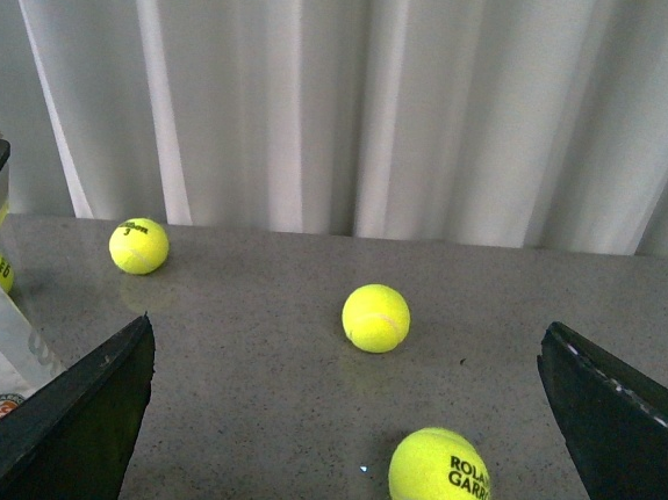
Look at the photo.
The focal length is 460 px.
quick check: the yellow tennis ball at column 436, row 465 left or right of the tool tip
right
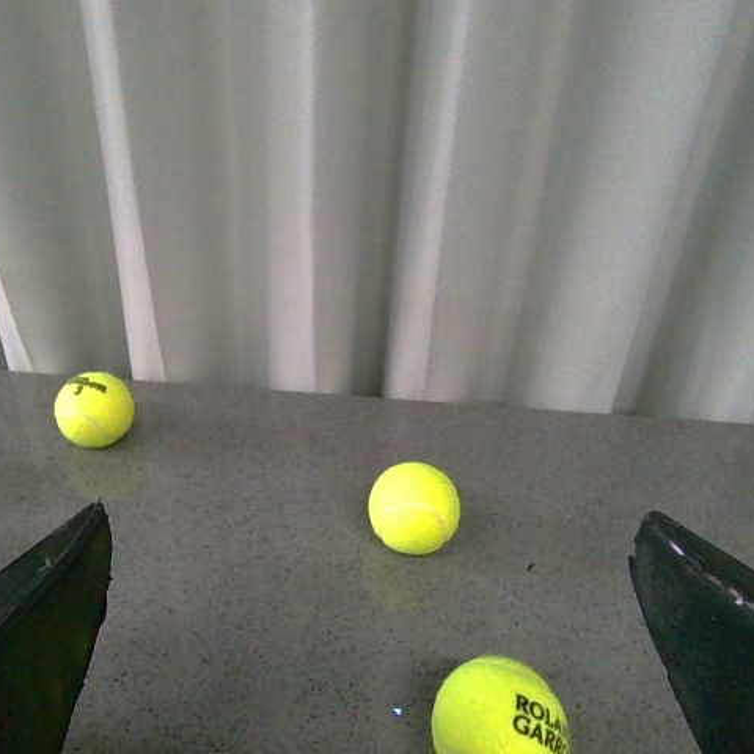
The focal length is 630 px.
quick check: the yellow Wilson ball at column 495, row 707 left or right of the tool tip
right
